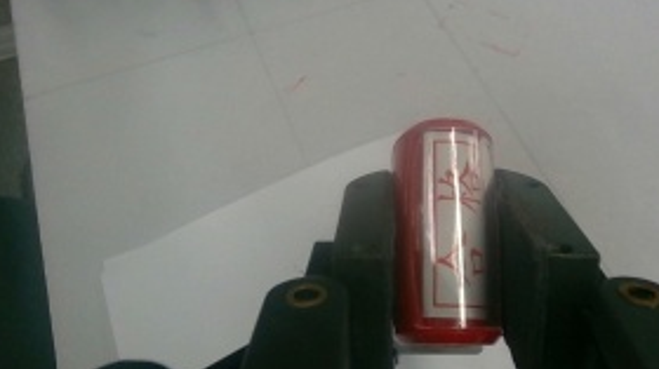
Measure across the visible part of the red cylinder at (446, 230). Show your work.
True size ~ 4.1 cm
Opposite edges: (445, 120), (448, 344)
Size in the image = sqrt((448 - 445)**2 + (344 - 120)**2) = 224 px
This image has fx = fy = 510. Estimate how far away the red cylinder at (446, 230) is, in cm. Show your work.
Depth = focal length * true size / size in the image = 510 * 4.1 / 224 = 9.3 cm
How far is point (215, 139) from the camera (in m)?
0.222
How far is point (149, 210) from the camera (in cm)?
20.4
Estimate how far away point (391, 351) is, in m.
0.077
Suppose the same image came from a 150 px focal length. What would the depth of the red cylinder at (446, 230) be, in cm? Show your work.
Depth = focal length * true size / size in the image = 150 * 4.1 / 224 = 2.7 cm
